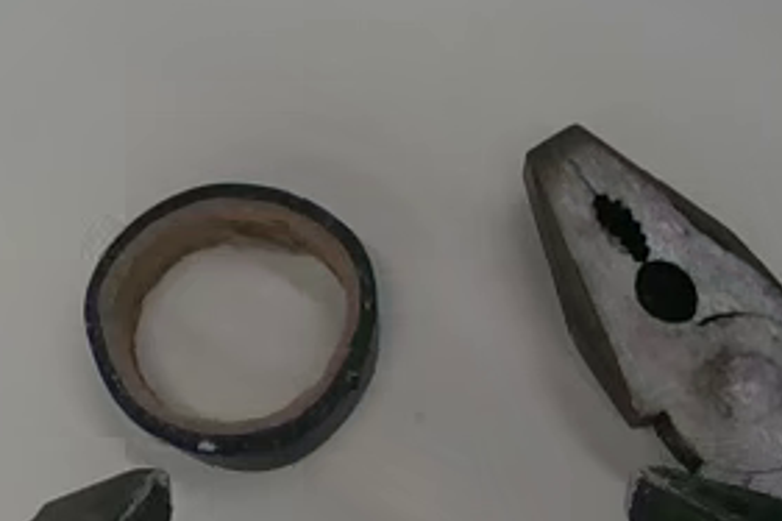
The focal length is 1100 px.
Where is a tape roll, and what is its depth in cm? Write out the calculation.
Pixel: (221, 213)
Edge pixels: (103, 254), (367, 386)
Span in the image = sqrt((367 - 103)^2 + (386 - 254)^2) = 295 px
Physical span: about 4.4 cm
Depth = focal length * physical span / span in the image = 1100 * 4.4 / 295 = 16.4 cm
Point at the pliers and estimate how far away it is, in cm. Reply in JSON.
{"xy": [677, 316], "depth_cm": 14.7}
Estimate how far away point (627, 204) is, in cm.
15.0
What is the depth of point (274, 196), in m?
0.160
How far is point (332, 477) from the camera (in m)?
0.157
